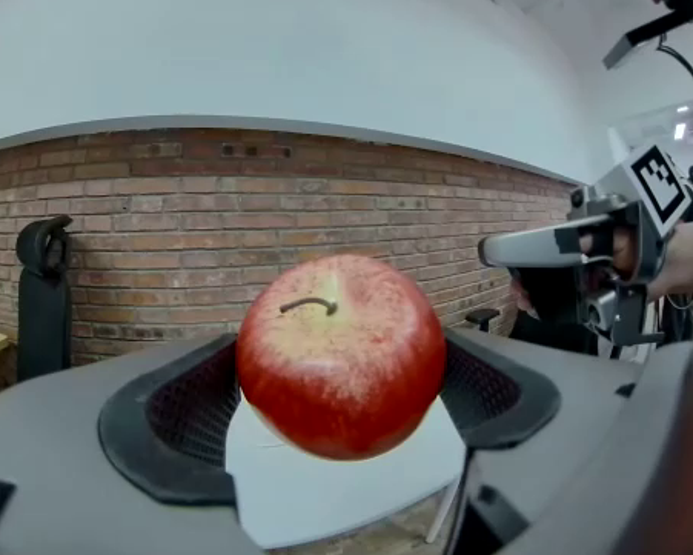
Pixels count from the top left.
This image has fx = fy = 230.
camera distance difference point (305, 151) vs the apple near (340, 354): 24.3 inches.
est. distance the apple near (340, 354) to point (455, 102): 41.9 inches.
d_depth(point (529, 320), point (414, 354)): 38.0 inches.
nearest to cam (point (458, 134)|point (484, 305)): Point (458, 134).
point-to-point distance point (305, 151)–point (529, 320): 51.4 inches.
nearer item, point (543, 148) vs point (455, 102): Point (455, 102).
